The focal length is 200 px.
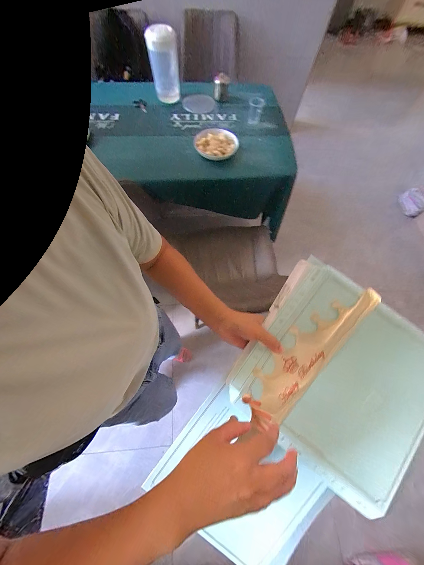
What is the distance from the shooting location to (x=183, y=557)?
953 millimetres

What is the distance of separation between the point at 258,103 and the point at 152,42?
0.513m

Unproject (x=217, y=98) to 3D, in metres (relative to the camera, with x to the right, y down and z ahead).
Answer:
(0.029, -0.954, 1.039)

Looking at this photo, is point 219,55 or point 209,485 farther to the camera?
point 219,55

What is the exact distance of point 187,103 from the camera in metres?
1.040

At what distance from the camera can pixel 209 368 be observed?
128.6 cm

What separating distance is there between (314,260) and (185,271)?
256mm

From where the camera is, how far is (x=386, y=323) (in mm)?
352

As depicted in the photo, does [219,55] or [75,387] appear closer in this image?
[75,387]

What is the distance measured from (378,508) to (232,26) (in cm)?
186.4

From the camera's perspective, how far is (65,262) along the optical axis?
0.652 ft

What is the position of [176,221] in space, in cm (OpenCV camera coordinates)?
(-20.2, -34.5, 114.6)

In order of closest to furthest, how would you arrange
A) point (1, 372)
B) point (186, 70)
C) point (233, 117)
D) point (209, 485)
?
point (1, 372)
point (209, 485)
point (233, 117)
point (186, 70)

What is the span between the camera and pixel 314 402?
1.079ft

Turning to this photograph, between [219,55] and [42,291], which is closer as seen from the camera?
[42,291]

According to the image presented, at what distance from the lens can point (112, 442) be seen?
1.114m

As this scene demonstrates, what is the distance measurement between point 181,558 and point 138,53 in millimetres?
2716

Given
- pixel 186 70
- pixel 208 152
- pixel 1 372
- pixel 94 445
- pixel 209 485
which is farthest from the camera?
pixel 186 70

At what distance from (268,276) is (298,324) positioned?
599mm

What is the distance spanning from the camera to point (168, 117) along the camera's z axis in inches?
41.60

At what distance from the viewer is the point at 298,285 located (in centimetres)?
36.9

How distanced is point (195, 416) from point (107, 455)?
3.669 feet

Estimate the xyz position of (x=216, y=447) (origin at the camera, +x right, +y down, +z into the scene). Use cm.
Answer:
(0.5, 18.5, 22.6)
